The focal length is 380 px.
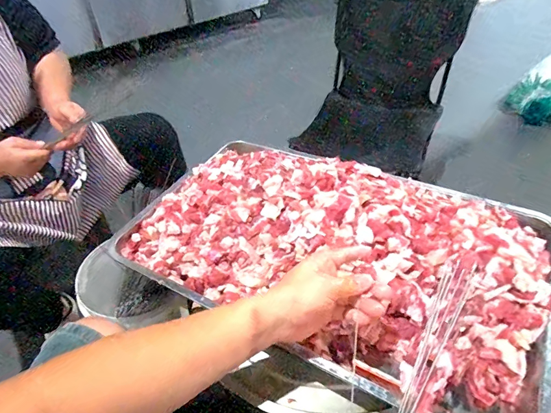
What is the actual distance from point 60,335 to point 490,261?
0.560 m

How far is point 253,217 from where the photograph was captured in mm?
536

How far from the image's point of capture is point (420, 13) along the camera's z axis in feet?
3.841

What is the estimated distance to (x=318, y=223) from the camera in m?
0.521

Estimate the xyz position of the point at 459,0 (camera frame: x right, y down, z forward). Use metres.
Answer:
(0.471, -0.532, 1.103)

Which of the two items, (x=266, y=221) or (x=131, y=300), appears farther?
(x=131, y=300)

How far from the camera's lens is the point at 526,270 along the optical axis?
1.692ft

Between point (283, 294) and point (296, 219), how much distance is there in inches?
5.79

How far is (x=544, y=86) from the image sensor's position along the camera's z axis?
1.694 meters

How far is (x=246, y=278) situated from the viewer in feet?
1.644

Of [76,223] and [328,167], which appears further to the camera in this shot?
[76,223]

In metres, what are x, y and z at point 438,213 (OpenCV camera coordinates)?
(0.220, 0.012, 0.548)

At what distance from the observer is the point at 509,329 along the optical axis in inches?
18.64

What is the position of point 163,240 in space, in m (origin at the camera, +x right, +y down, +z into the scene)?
(-0.178, 0.054, 0.575)

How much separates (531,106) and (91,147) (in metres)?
1.663

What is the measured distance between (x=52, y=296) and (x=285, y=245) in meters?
0.687

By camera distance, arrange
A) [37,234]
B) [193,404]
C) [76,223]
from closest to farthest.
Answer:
[193,404] < [37,234] < [76,223]

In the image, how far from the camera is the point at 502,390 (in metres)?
0.450

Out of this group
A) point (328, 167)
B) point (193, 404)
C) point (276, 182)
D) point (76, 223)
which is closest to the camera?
point (193, 404)

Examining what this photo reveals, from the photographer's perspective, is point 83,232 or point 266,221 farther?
point 83,232

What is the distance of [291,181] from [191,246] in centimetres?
18.6

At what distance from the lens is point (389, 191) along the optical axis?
21.58 inches

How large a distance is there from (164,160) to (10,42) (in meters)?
0.406
